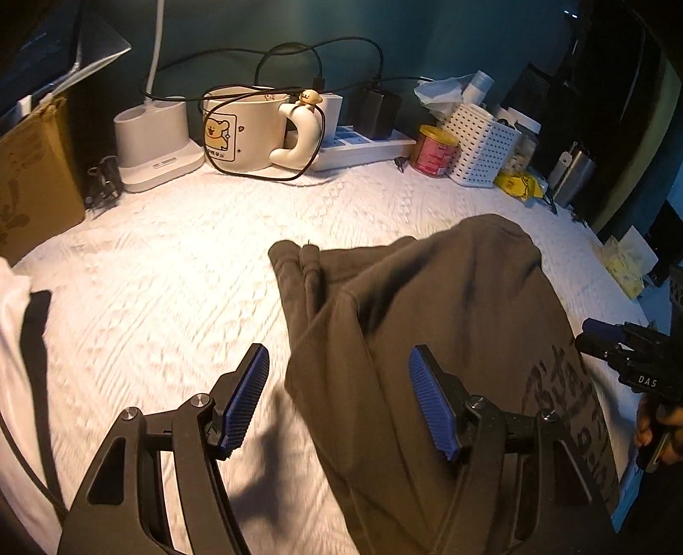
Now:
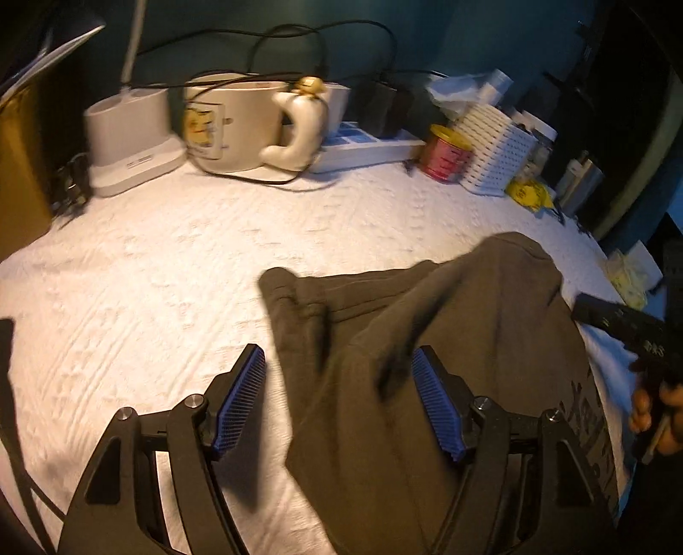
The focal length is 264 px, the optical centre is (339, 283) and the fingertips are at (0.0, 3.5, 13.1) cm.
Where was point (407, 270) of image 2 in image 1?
[391, 244]
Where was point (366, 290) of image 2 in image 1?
[355, 258]
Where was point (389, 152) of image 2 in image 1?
[383, 151]
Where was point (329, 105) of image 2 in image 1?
[325, 112]
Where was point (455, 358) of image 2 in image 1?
[428, 311]
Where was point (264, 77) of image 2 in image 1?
[270, 91]
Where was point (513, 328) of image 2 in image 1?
[487, 291]
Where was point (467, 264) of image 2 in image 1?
[442, 238]
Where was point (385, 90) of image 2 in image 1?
[375, 97]
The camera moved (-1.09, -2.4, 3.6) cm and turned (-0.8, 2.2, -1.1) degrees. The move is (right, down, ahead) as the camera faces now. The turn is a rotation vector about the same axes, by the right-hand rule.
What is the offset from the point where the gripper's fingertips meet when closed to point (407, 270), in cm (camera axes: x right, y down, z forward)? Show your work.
Same point in image 1: (391, 244)
Lens distortion: small
Corrected for the turn = (391, 244) rotated by (0.8, -2.2, 1.1) degrees = (381, 241)
Parallax in y = 241 - 270 = -29 px
Pixels from centre = 241 - 283 = -42 px
Depth = (focal length · move down - pixels from centre · move ahead) / parallax = (264 · (-2.4) - (-42) · 3.6) / (-29) = (-633.6 - (-151.2)) / (-29) = -482.4 / (-29) = 16.6 cm
Right of the camera = (x - centre x) · depth / focal length = (407 - 339) · 16.6 / 264 = 4.3 cm
Down from the camera = (y - centre y) · depth / focal length = (270 - 283) · 16.6 / 264 = -0.8 cm
Offset = (right, down, depth) - fingertips = (4.3, -0.8, 16.6) - (0.0, 3.5, 13.1) = (4.3, -4.3, 3.5) cm
Would the fingertips close on that exact spot? no
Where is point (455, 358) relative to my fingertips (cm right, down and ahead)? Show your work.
Same point in image 1: (428, 311)
Lens distortion: too large to triangulate
Depth ≈ 11.9 cm
Right of the camera ≈ 5.8 cm
Down from the camera ≈ 3.8 cm
Offset = (right, down, depth) - fingertips = (5.8, 3.8, 11.9) - (0.0, 3.5, 13.1) = (5.8, 0.3, -1.2) cm
Would the fingertips close on that exact spot? no
